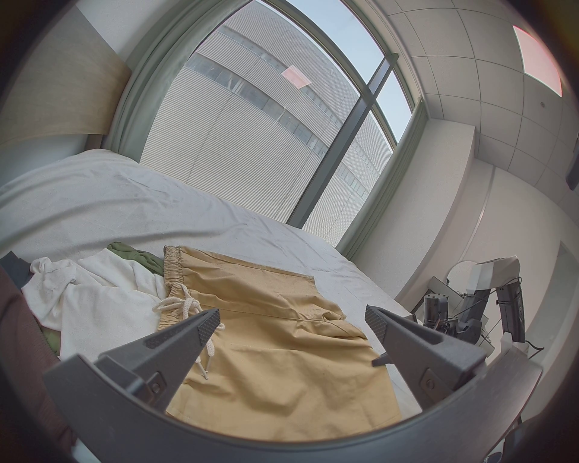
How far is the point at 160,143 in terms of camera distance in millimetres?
746

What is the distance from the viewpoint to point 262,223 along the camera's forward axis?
955mm

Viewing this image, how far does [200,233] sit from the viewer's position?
0.44m

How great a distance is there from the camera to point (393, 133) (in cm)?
165.2

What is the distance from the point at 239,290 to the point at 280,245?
52.8 cm

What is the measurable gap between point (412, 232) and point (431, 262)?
848 millimetres

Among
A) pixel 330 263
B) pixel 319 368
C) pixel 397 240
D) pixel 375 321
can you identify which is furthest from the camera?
pixel 397 240

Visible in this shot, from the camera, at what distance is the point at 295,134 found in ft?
3.94

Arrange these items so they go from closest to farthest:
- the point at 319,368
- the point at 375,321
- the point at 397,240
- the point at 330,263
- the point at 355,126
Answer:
the point at 375,321 < the point at 319,368 < the point at 330,263 < the point at 355,126 < the point at 397,240

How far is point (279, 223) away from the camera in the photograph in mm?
1220

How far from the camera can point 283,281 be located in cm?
46.1

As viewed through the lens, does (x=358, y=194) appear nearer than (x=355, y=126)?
No

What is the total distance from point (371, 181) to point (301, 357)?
2.05 m

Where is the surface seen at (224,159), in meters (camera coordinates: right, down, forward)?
(-0.474, -0.528, 1.032)

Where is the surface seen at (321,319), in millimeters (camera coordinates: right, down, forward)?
(65, 176, 286)

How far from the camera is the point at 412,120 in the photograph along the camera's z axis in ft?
4.88

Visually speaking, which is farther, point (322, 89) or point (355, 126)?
point (355, 126)

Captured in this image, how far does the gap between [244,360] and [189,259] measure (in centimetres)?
19.9

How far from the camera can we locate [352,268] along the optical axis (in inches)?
44.70

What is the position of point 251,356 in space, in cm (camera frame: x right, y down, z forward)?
(-5.4, 18.0, 18.5)

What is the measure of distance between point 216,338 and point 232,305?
0.222 feet

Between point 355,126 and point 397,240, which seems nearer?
point 355,126

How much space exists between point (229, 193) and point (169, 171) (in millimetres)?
471
